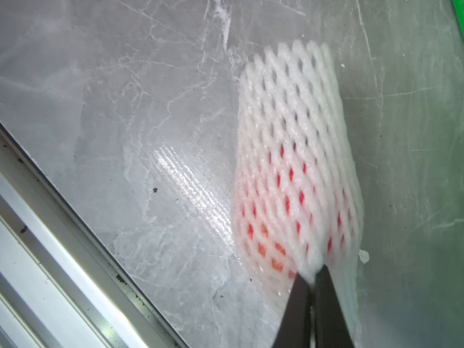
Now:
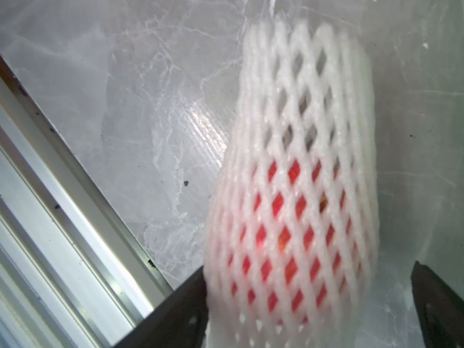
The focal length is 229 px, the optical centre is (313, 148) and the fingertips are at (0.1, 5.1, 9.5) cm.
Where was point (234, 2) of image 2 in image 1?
[195, 41]
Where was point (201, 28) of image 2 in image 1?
[167, 61]
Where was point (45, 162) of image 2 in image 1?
[14, 187]
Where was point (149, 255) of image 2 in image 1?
[119, 262]
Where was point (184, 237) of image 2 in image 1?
[153, 239]
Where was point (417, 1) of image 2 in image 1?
[333, 35]
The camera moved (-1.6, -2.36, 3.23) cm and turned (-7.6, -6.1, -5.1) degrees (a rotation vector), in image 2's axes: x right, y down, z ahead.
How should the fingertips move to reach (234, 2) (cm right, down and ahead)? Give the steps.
In image 1: (195, 41)
Lens distortion: small
Corrected for the turn = (195, 41) rotated by (7.6, 6.1, 5.1) degrees = (228, -2)
Disparity in x = 228 - 234 = -6 px, too small to triangulate
Depth ≈ 13.0 cm
Right of the camera ≈ -4.5 cm
Down from the camera ≈ -7.7 cm
From the fingertips = (right, down, depth) - fingertips = (-4.5, -7.7, 13.0) - (0.1, 5.1, 9.5) = (-4.6, -12.8, 3.5) cm
If I closed now, would that point be between the fingertips? no
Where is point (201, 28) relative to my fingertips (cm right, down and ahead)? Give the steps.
In image 1: (167, 61)
Lens distortion: small
Corrected for the turn = (167, 61) rotated by (7.6, 6.1, 5.1) degrees = (201, 19)
Disparity in y = 19 - 28 = -9 px, too small to triangulate
Depth ≈ 13.2 cm
Right of the camera ≈ -6.5 cm
Down from the camera ≈ -6.5 cm
From the fingertips = (right, down, depth) - fingertips = (-6.5, -6.5, 13.2) - (0.1, 5.1, 9.5) = (-6.6, -11.6, 3.7) cm
If I closed now, would that point be between the fingertips? no
